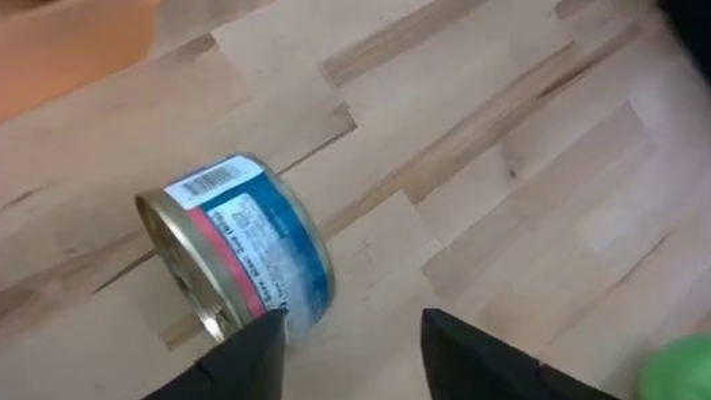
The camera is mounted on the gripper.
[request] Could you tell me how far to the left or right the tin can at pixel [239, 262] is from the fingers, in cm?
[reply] Probably 3.5 centimetres left.
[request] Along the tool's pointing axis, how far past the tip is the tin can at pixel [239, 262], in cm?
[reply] The tin can at pixel [239, 262]: 3.8 centimetres.
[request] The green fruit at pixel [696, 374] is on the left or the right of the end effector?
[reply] Right.
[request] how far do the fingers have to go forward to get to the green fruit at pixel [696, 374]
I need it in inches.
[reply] About 4.3 inches, forward only.
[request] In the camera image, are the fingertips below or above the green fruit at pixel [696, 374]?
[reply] The fingertips appear above the green fruit at pixel [696, 374] in the camera image.
